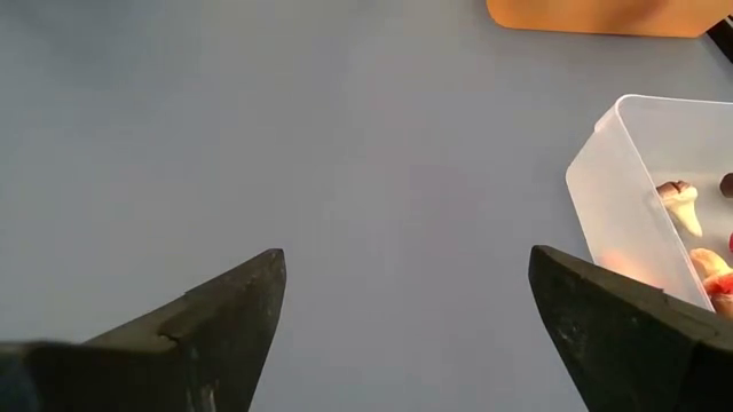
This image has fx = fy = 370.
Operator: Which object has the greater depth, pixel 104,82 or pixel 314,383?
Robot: pixel 104,82
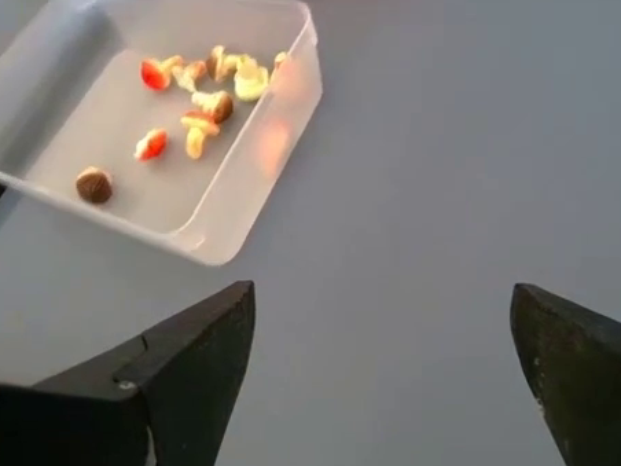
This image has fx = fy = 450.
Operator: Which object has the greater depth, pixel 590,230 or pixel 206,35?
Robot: pixel 206,35
